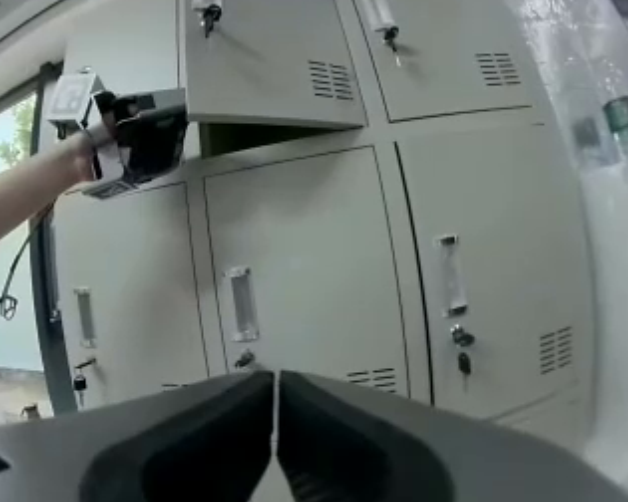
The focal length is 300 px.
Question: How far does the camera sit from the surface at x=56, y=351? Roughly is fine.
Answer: About 122 centimetres from the camera.

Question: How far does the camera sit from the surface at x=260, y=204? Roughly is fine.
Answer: About 43 centimetres from the camera.

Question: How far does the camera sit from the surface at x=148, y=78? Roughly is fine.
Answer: About 44 centimetres from the camera.

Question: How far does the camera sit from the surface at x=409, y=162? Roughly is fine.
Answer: About 42 centimetres from the camera.

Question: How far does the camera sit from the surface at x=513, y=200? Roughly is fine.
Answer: About 41 centimetres from the camera.

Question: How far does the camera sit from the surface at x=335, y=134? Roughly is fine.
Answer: About 42 centimetres from the camera.

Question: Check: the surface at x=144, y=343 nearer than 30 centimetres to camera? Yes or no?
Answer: No.

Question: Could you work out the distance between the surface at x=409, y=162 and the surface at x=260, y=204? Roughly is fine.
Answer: They're about 22 centimetres apart.

